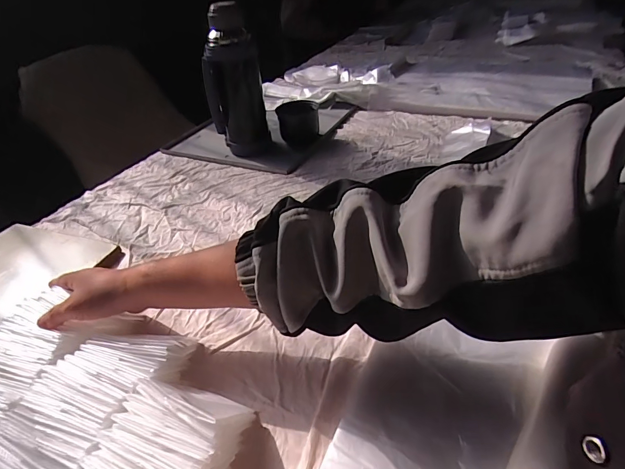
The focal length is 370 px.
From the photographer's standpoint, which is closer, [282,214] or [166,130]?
[282,214]

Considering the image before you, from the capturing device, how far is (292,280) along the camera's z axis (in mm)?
287

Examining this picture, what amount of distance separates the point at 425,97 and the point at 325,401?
766mm

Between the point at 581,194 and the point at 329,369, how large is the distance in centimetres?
26.5

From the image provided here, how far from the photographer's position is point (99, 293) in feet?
1.176

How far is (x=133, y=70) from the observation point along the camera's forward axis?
1.254 metres

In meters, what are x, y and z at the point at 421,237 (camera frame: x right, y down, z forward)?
(0.069, 0.002, 0.242)

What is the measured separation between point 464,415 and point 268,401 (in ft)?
0.564

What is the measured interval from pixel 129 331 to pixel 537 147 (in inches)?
16.54

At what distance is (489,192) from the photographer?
0.746 feet

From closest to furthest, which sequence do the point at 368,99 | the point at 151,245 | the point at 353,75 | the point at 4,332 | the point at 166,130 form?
the point at 4,332, the point at 151,245, the point at 368,99, the point at 353,75, the point at 166,130

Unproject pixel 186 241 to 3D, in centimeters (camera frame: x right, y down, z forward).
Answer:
(-19.0, 1.0, 55.1)

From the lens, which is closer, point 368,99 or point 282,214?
point 282,214

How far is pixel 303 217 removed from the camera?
0.908ft

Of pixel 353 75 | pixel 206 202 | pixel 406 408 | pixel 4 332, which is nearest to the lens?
pixel 406 408

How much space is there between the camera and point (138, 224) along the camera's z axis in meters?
0.593

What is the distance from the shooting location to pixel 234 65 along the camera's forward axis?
684mm

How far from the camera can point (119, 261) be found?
53.5cm

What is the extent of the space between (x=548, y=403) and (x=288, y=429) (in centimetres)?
20.7

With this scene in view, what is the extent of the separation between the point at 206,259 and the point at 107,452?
0.162m

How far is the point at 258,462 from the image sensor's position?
12.30 inches

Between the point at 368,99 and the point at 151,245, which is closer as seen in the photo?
the point at 151,245

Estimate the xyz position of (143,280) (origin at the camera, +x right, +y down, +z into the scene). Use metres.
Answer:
(-0.162, 0.044, 0.351)
